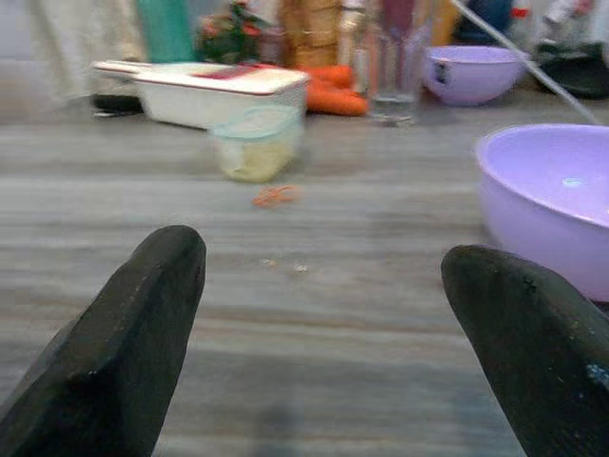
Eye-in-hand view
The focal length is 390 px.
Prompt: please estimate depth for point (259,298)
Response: 21.3 centimeters.

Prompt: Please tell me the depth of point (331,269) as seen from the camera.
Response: 23.2 centimeters.

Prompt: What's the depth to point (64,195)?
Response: 33.3 centimeters.

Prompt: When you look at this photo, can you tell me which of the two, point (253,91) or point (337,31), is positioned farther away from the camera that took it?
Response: Point (337,31).

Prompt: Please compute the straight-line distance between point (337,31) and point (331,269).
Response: 49.8 centimeters.

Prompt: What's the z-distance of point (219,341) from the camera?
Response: 18.8 centimeters.

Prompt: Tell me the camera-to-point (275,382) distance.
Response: 16.8 centimeters.

